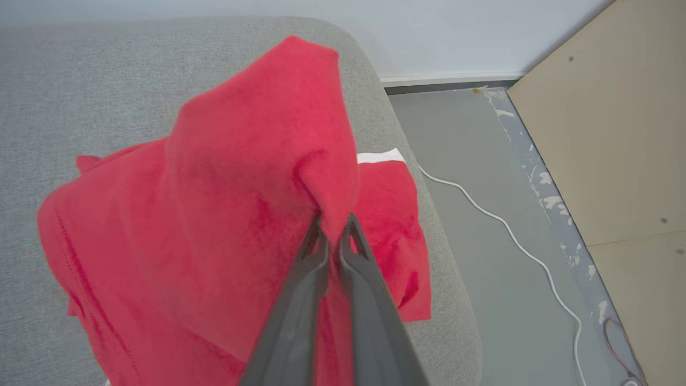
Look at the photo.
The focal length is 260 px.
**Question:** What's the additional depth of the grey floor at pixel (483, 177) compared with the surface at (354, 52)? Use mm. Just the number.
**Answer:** 401

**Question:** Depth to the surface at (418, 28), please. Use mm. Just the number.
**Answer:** 555

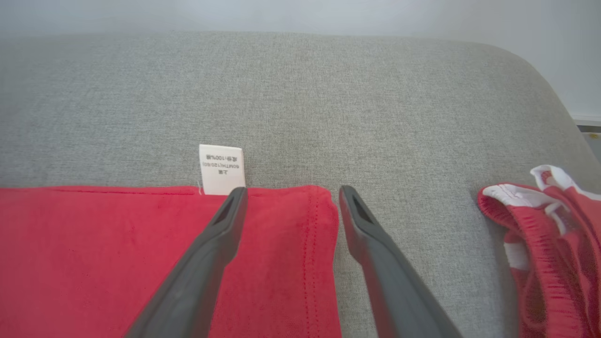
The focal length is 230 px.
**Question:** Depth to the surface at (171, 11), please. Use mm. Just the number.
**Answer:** 349

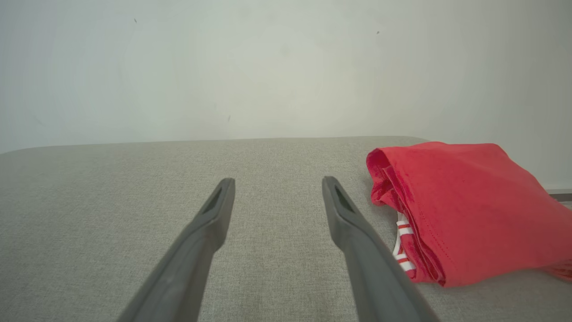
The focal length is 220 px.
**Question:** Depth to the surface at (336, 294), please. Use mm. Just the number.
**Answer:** 187

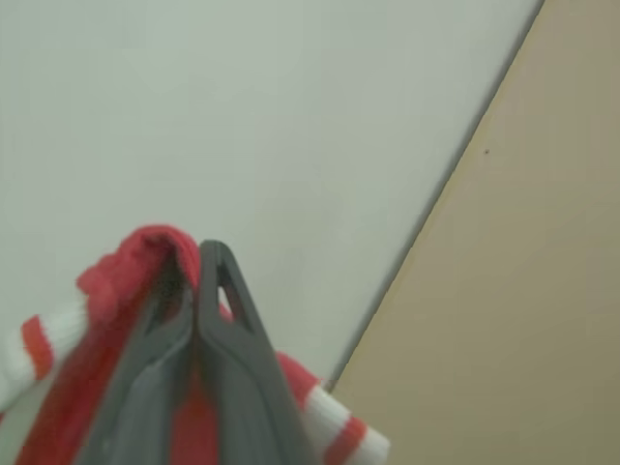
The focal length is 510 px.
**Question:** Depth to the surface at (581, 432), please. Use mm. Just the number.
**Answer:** 793

